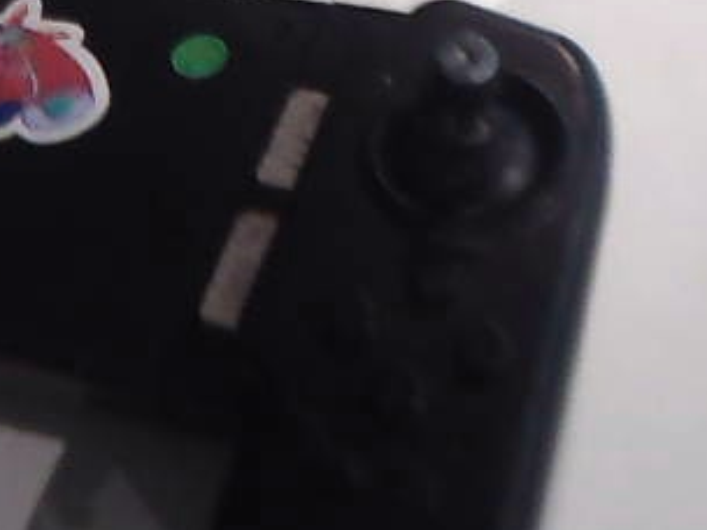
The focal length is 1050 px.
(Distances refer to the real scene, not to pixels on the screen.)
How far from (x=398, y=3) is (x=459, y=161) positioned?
0.279ft

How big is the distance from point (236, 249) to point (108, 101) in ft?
0.136

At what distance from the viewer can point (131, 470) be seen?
0.595 ft

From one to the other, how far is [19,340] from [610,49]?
0.419ft

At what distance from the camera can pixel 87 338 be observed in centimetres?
16.1

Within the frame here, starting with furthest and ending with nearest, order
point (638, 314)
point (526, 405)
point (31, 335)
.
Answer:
1. point (638, 314)
2. point (31, 335)
3. point (526, 405)

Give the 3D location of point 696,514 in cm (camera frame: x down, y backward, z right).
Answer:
(3.8, -16.6, 5.3)

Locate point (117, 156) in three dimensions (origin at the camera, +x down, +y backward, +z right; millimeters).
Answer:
(-18, -178, -40)

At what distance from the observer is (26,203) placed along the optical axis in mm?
175

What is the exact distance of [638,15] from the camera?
0.713ft

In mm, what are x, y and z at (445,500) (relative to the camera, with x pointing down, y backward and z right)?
(29, -130, 11)

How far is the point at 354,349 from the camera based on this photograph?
0.464ft

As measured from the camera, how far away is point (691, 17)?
215 millimetres

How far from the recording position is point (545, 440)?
137mm

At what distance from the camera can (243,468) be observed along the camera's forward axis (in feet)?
0.451

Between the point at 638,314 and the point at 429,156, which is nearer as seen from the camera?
the point at 429,156

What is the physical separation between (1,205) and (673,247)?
4.60 inches

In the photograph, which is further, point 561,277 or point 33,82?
point 33,82

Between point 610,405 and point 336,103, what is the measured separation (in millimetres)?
67

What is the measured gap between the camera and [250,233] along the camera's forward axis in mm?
166

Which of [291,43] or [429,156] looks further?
[291,43]

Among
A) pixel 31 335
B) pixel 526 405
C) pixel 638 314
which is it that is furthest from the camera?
pixel 638 314

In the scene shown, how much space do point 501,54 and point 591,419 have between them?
6.2 cm
